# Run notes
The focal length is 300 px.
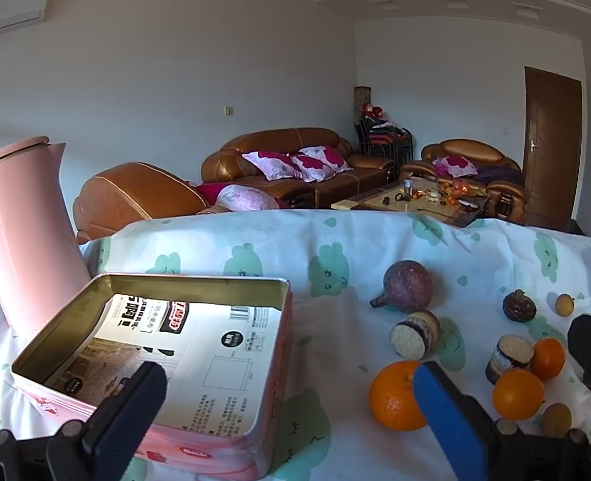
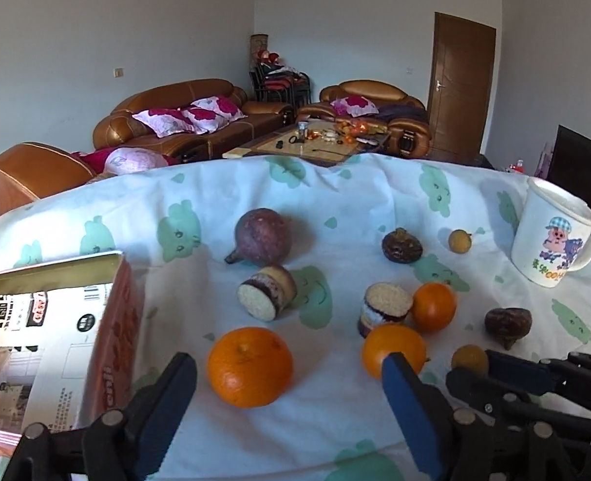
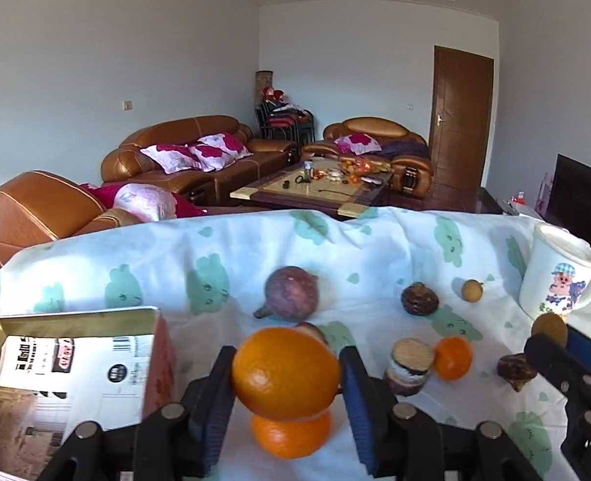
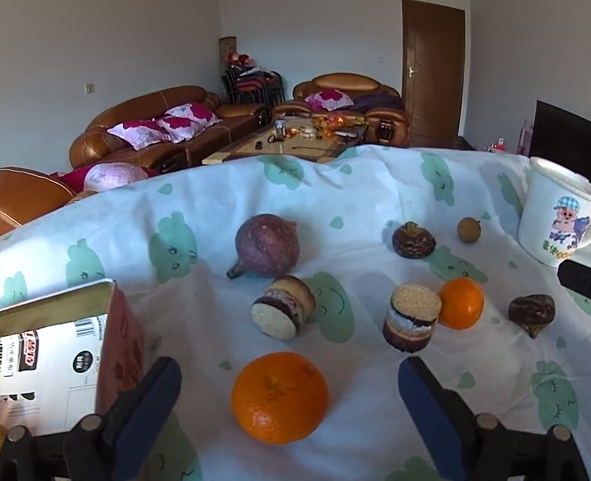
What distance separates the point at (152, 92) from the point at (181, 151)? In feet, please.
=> roughly 3.8 feet
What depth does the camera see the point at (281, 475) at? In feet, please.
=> It's roughly 0.4 feet from the lens.
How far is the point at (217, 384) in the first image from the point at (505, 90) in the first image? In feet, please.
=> About 15.1 feet, straight-line.
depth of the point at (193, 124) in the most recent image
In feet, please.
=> I'd say 8.0 feet.
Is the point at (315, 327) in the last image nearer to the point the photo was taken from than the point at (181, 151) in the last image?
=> Yes.
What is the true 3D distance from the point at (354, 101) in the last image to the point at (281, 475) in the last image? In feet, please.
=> About 12.1 feet apart.
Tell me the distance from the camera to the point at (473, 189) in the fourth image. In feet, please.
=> Depth: 1.0 feet.
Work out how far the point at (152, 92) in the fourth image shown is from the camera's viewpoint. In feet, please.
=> Somewhere near 8.4 feet.
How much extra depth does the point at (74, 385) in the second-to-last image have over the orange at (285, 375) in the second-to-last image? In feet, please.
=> Close to 0.3 feet.
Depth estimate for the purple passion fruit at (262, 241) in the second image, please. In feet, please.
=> Roughly 0.8 feet.
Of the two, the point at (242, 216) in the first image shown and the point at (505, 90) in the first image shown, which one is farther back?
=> The point at (505, 90) in the first image shown is the farther one.
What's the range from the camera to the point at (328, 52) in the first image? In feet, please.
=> 11.8 feet from the camera.
